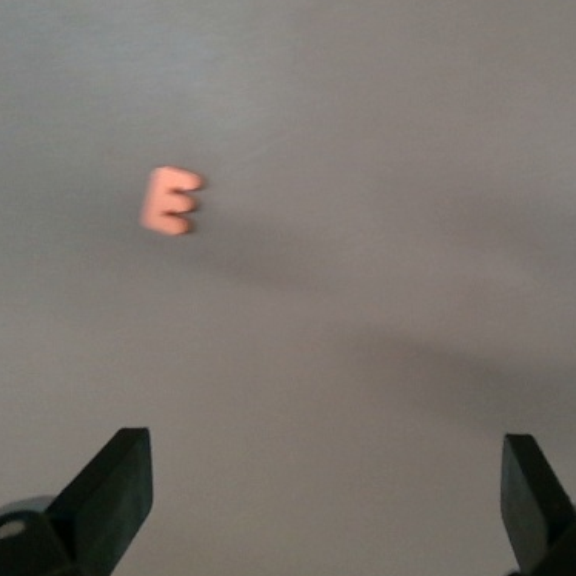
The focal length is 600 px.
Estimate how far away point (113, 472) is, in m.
0.13
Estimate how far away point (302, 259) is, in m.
0.31
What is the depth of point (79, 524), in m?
0.12
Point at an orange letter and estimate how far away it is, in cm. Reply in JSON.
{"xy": [167, 202], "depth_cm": 30.1}
